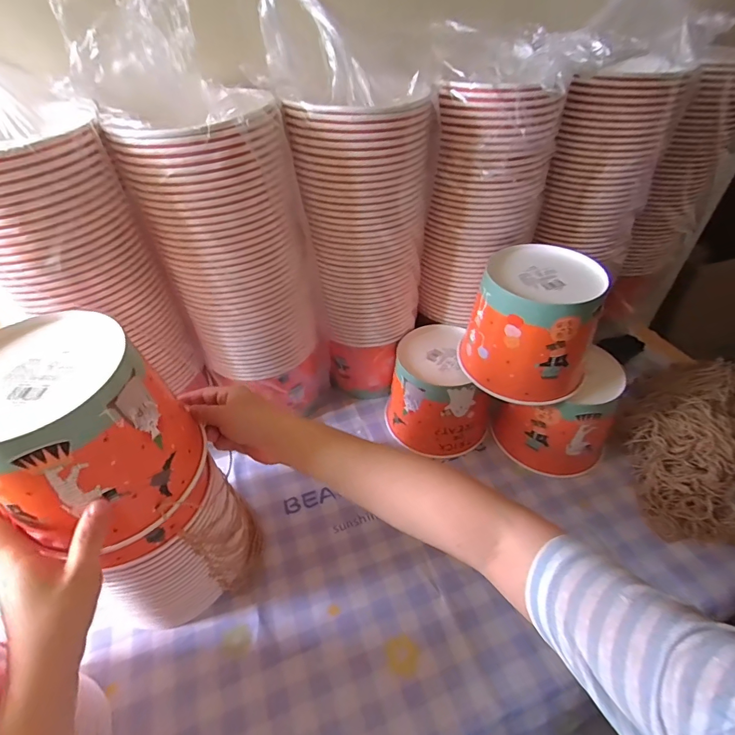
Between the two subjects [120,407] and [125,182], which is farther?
[125,182]

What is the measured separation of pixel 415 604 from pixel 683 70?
65.9cm

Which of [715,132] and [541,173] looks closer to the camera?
[541,173]

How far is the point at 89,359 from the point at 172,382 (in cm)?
20.4

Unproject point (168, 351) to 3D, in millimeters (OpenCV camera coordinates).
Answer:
(-243, -19, 502)

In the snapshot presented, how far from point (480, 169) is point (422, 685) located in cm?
54.5

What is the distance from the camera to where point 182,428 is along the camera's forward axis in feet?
1.194

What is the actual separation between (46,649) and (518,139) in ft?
1.899

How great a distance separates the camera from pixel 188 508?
1.214 ft

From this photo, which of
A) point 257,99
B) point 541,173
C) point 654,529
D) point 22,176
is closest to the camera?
point 22,176

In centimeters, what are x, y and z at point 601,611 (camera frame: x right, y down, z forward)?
(14.8, 15.4, 25.8)

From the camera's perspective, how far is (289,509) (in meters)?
0.555

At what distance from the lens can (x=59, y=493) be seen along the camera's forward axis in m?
0.284

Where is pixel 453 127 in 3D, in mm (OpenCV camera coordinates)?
(92, -258, 440)

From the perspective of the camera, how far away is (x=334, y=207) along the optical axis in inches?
17.94

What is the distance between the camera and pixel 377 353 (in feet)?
2.020

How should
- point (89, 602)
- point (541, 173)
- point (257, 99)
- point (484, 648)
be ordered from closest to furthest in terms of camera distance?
point (89, 602) → point (257, 99) → point (484, 648) → point (541, 173)

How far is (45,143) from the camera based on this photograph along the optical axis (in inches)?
12.81

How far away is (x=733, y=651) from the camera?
0.720 ft

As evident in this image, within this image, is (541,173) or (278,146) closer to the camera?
(278,146)

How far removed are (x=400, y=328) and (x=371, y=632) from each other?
0.371m

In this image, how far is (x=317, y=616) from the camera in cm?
45.9

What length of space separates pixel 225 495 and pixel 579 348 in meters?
0.429
